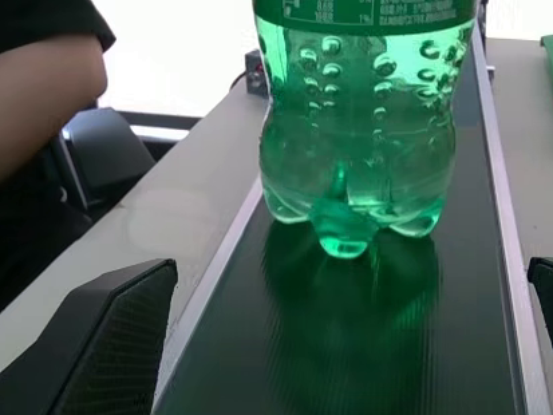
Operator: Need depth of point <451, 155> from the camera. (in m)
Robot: The depth is 0.171 metres.
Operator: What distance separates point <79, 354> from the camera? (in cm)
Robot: I'd say 6.6 centimetres.
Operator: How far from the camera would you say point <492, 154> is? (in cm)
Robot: The depth is 20.9 centimetres.
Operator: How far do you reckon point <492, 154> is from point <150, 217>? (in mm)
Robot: Approximately 183 millimetres.
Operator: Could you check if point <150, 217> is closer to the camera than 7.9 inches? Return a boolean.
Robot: False
